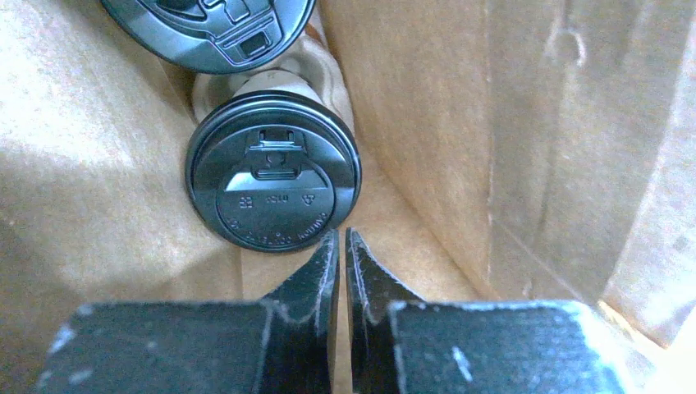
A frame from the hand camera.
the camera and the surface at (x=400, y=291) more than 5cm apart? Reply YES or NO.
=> YES
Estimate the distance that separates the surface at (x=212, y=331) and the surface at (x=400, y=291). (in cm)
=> approx. 6cm
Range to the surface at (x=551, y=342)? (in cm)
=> approx. 3cm
